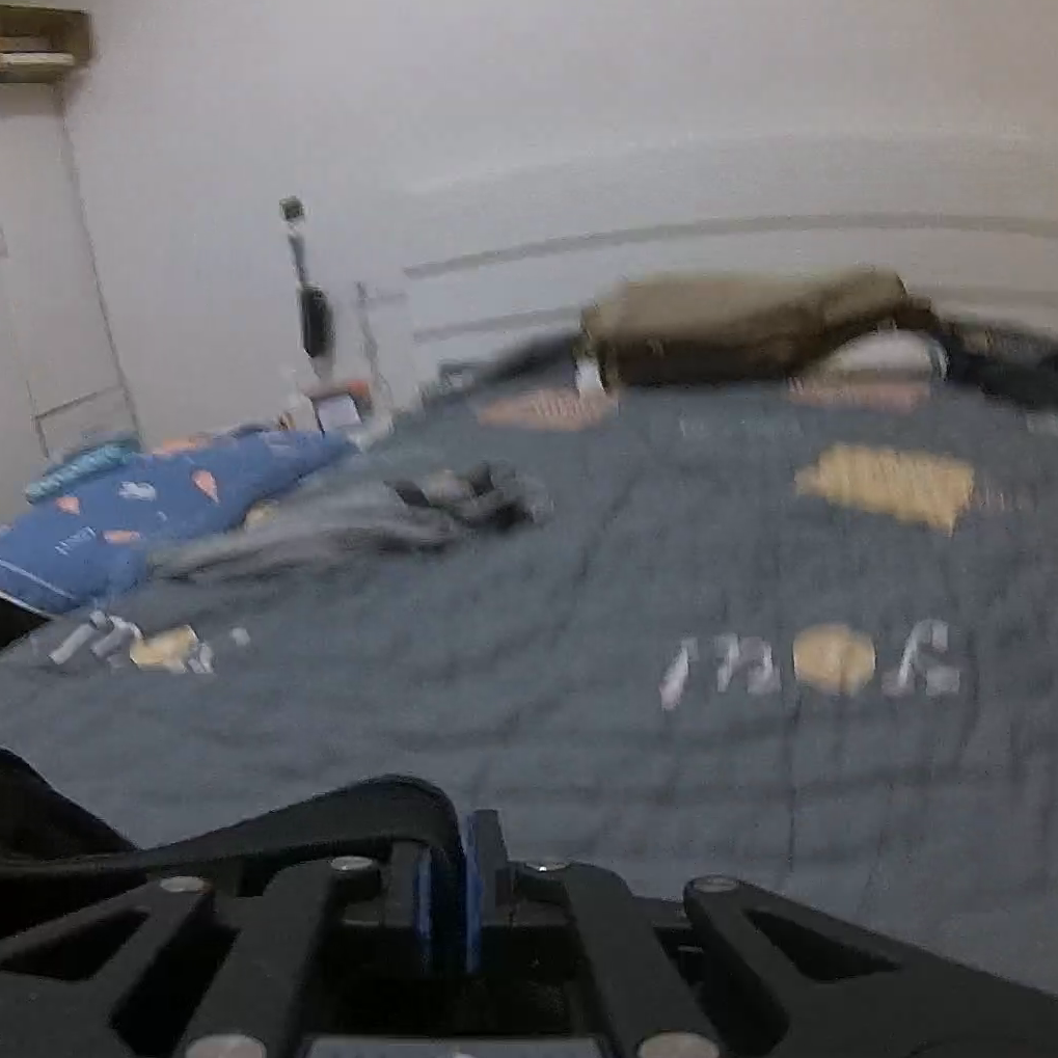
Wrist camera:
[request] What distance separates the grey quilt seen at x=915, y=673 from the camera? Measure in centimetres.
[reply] The grey quilt seen at x=915, y=673 sits about 41.1 cm away.
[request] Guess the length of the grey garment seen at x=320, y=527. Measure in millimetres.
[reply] Estimated 411 mm.
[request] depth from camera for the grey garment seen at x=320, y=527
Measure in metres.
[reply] 0.766 m, roughly.
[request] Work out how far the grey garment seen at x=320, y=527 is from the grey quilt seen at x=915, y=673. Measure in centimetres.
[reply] It's about 56.2 cm.
